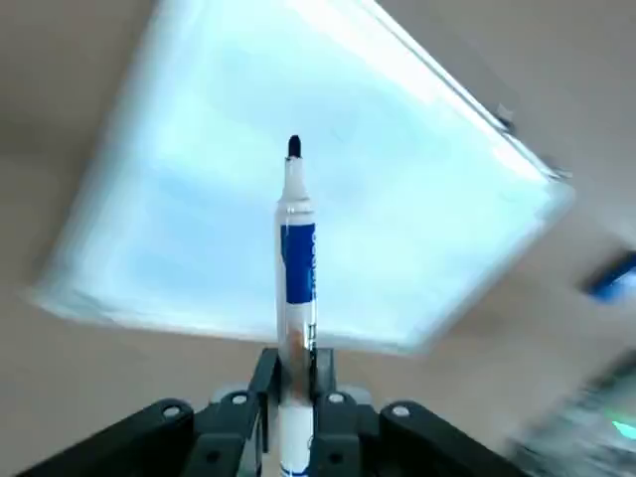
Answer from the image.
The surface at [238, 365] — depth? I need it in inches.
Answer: 17 in
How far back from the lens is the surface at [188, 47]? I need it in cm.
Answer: 21 cm
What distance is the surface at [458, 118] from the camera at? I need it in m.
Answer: 0.32 m
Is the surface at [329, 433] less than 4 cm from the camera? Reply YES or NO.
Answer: NO
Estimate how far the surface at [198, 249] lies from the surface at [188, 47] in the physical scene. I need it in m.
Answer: 0.15 m
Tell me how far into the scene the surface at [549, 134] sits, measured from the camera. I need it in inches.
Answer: 15 in
